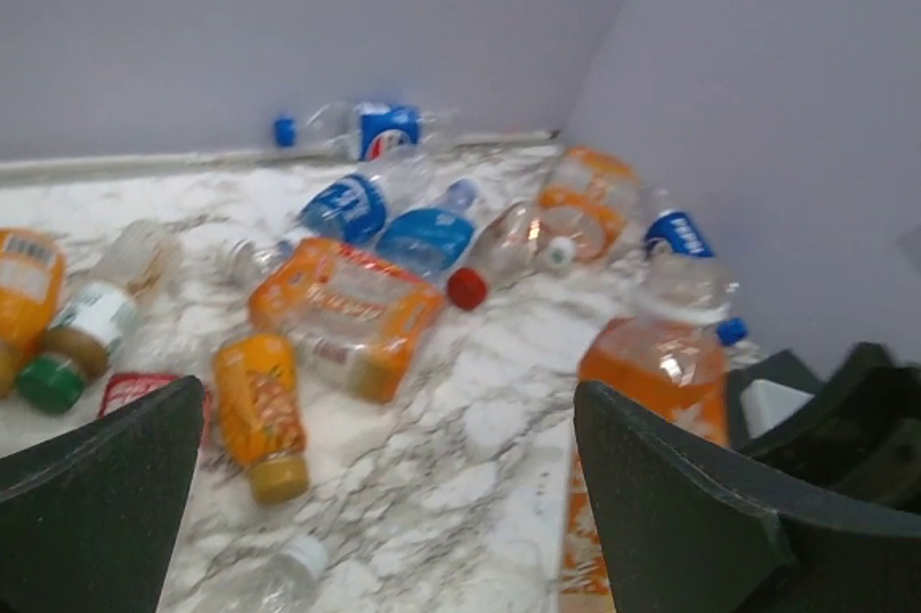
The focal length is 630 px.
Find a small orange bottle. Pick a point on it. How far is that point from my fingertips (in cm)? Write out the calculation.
Where the fingertips would meet: pixel (387, 395), depth ≈ 14.9 cm
Small orange bottle: pixel (259, 412), depth ≈ 42.0 cm
Ahead = object depth - fingertip depth = 42.0 - 14.9 = 27.1 cm
Right of the fingertips ≈ -9.8 cm
Down from the fingertips ≈ 4.6 cm
Straight-line distance = √(ahead² + right² + down²) = √(27.1² + (-9.8)² + 4.6²) = 29.2 cm
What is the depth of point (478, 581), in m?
0.45
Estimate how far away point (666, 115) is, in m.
0.81
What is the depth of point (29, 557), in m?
0.08
